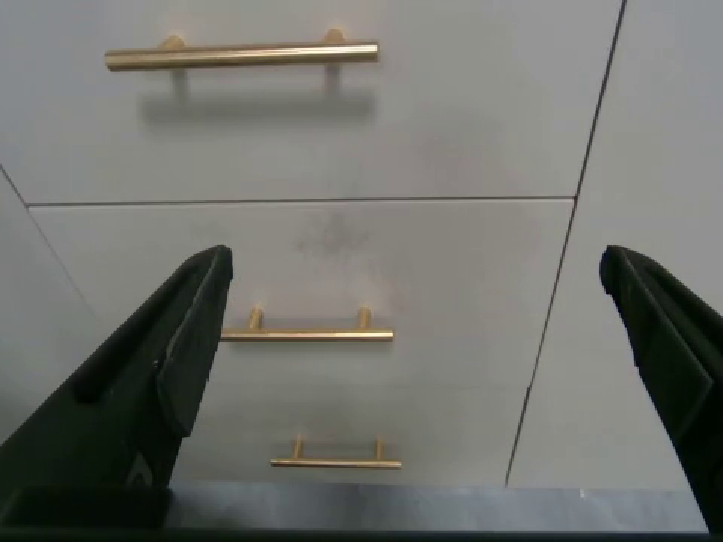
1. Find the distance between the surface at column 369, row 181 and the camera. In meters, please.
0.348 m
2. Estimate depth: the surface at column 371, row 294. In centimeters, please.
42.8 cm
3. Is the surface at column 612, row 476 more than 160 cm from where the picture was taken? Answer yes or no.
No
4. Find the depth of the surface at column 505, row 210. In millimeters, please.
362 mm
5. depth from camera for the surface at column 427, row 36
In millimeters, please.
279 mm
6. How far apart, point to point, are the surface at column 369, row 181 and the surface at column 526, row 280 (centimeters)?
16.5 cm
